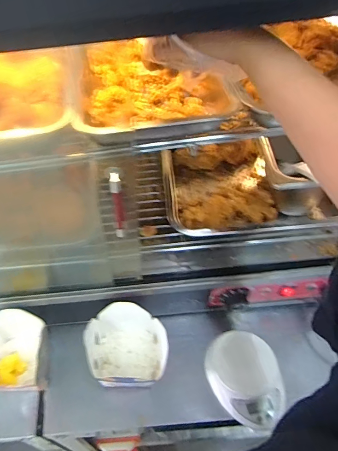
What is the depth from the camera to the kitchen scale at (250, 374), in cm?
56.4
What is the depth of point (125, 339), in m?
0.550
